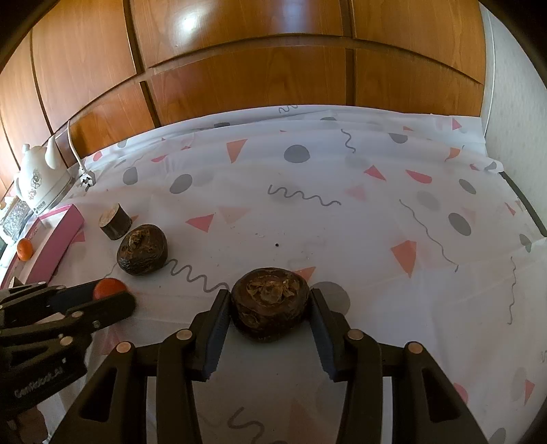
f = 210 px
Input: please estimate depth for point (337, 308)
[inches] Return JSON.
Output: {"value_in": 4.5}
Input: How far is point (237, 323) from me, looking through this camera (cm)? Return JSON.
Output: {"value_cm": 10.4}
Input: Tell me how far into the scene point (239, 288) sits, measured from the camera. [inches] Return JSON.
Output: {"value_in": 4.2}
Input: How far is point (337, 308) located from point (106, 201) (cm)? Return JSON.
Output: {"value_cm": 30.5}
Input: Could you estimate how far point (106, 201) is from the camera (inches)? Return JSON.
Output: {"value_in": 9.0}
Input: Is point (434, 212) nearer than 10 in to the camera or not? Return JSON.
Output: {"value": true}
